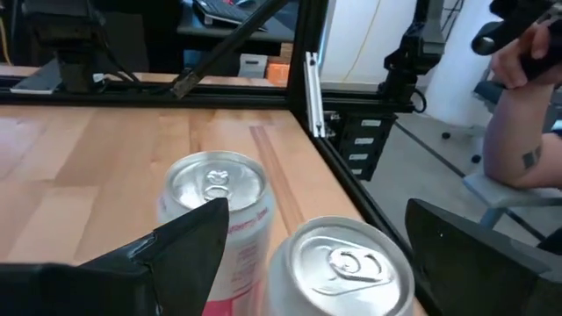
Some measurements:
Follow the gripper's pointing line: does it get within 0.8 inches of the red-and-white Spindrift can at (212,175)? No
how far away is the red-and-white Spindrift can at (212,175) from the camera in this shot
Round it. It's roughly 6 inches from the lens.
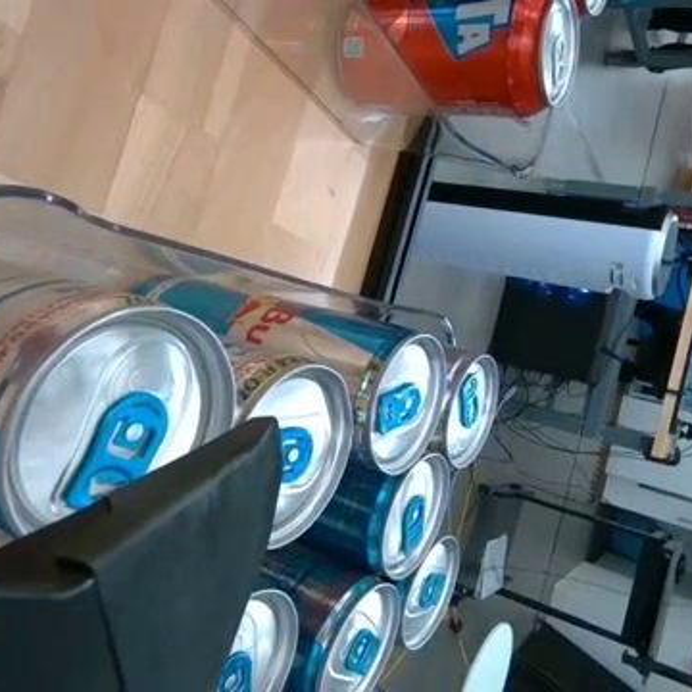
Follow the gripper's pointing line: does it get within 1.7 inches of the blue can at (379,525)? No
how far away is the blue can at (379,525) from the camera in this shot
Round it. It's roughly 9 inches from the lens.
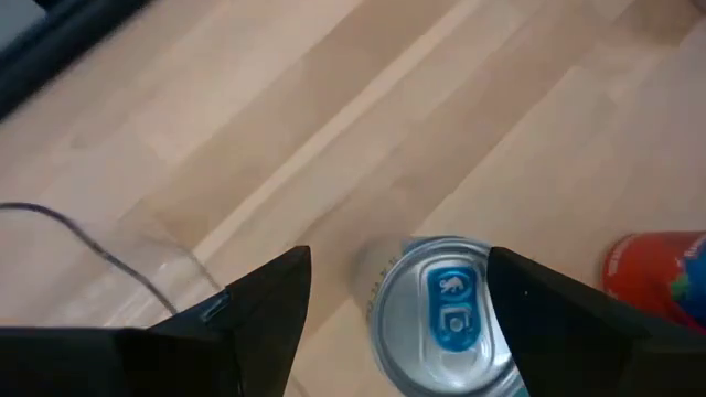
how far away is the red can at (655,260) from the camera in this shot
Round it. It's roughly 8 inches from the lens.
